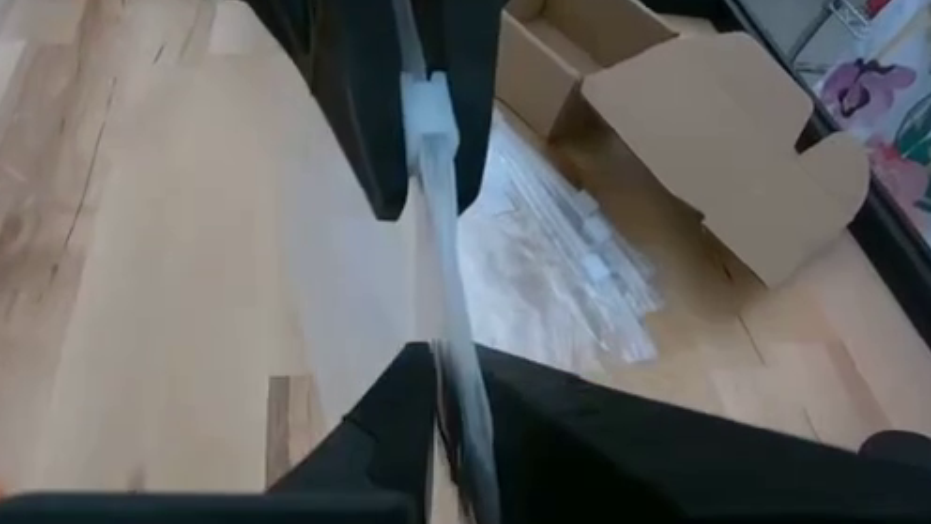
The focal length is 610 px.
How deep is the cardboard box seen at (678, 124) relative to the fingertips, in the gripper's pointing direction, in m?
approx. 0.253 m
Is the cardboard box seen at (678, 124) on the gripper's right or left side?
right
